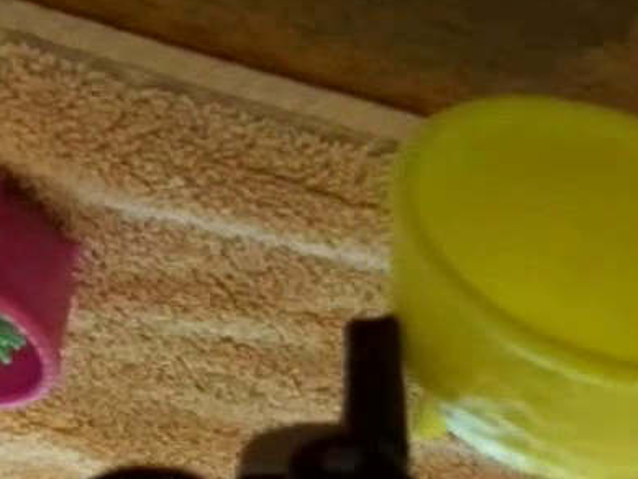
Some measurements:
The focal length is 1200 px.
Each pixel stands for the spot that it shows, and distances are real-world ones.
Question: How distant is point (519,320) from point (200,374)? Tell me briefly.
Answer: Approximately 196 mm.

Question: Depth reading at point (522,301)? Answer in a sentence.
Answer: The depth is 147 mm.

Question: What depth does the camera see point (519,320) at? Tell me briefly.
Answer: Somewhere near 144 mm.

